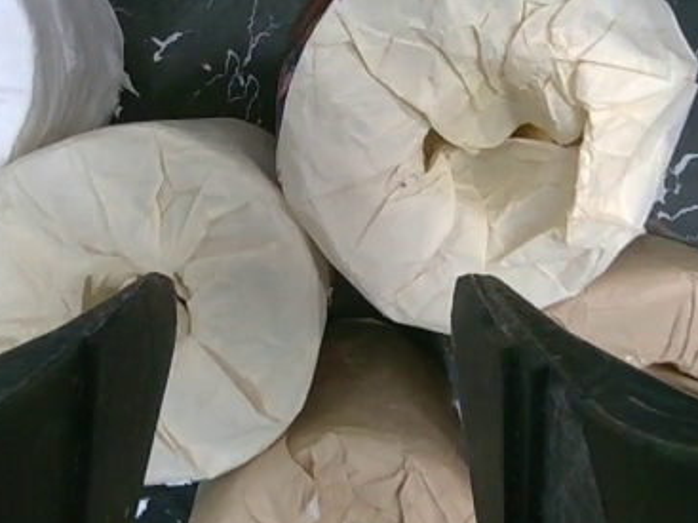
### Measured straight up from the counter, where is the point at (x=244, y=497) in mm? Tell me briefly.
It's 118 mm up.

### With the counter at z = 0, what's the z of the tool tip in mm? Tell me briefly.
The tips are 179 mm up.

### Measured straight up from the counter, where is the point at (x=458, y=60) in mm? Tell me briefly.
Its height is 125 mm.

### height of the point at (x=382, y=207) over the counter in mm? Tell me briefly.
It's 119 mm up.

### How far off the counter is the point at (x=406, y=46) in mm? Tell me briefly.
It's 126 mm up.

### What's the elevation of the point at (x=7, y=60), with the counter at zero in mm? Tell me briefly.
It's 102 mm up.

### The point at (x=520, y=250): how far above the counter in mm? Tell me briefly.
Its height is 120 mm.

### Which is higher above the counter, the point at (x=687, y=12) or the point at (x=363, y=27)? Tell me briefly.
The point at (x=363, y=27) is higher.

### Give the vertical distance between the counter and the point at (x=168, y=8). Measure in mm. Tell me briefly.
It's 0 mm up.

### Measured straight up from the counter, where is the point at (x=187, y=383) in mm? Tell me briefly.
It's 116 mm up.

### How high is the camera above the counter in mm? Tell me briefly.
It's 322 mm up.

